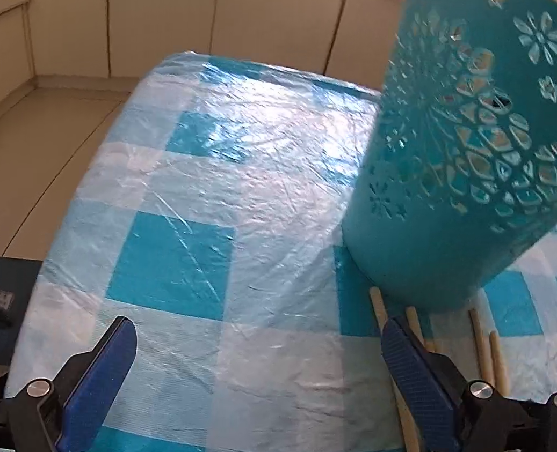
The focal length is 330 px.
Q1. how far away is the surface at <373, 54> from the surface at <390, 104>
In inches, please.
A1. 36.6 inches

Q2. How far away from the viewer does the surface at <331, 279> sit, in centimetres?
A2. 16.8 centimetres

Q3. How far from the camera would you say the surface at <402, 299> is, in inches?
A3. 6.5 inches

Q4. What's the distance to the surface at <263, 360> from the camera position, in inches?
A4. 5.2 inches

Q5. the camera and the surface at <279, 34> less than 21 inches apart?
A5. no

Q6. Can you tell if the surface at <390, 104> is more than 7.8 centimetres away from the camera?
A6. yes

